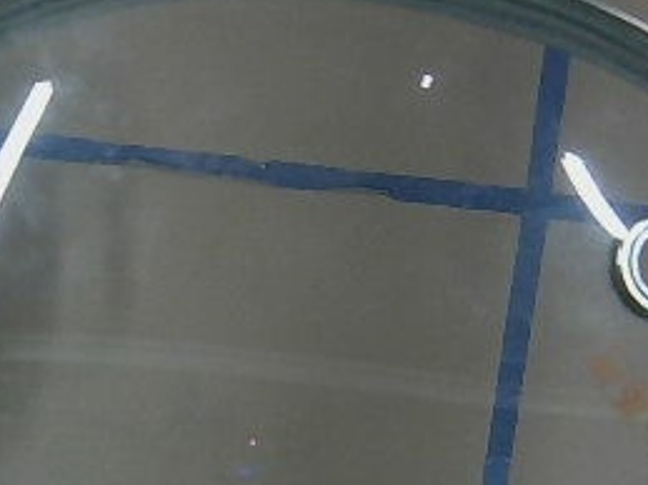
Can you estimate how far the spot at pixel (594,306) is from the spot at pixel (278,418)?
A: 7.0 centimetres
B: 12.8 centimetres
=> B
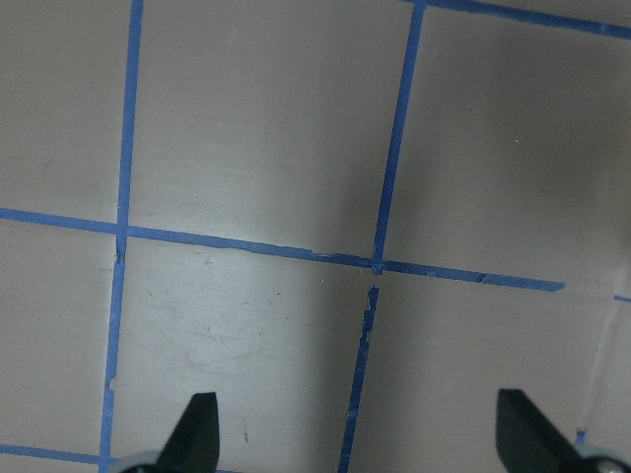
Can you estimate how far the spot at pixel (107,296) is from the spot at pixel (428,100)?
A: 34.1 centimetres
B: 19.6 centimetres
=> A
